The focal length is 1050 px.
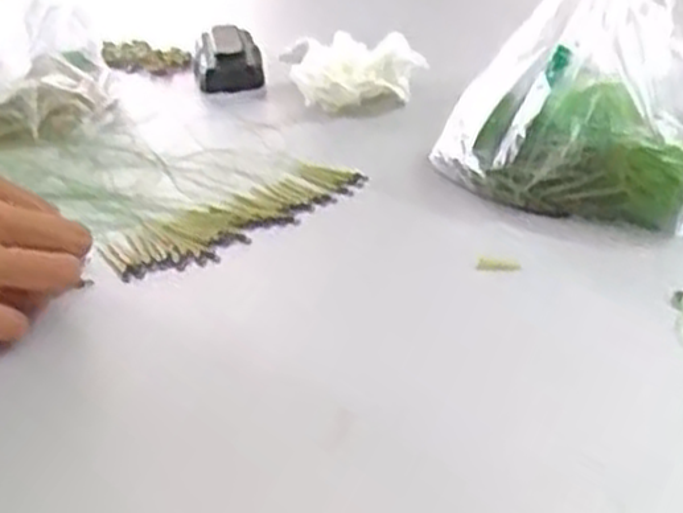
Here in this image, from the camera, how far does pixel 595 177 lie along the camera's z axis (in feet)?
1.94

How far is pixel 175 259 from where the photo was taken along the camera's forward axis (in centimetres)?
57.0

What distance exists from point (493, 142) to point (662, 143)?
9.6 centimetres

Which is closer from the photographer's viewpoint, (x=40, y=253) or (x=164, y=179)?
(x=40, y=253)

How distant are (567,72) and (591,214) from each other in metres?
0.08

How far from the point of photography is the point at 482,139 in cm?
62.0

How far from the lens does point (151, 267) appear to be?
0.56 m

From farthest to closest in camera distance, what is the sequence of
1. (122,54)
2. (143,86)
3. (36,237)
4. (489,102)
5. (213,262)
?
(122,54), (143,86), (489,102), (213,262), (36,237)

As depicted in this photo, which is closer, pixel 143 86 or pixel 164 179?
pixel 164 179

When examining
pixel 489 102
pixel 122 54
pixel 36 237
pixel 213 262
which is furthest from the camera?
pixel 122 54

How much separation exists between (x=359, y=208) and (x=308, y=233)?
42 millimetres

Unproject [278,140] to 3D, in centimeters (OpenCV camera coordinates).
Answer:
(-4.4, -8.0, 71.8)

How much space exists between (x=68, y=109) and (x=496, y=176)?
1.071ft

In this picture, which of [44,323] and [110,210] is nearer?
[44,323]

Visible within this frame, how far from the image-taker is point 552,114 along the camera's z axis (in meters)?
0.60

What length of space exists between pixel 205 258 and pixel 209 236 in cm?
2.3

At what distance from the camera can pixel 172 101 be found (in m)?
0.80

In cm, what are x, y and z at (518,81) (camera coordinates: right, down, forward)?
(10.2, -10.1, 61.2)

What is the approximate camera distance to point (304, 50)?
2.559 ft

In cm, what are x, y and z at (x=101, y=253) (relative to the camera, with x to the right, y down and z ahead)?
(-13.2, -0.2, 56.7)

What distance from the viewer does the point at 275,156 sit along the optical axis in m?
0.68

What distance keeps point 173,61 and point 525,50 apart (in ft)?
1.20

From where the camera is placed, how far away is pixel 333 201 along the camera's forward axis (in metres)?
0.62
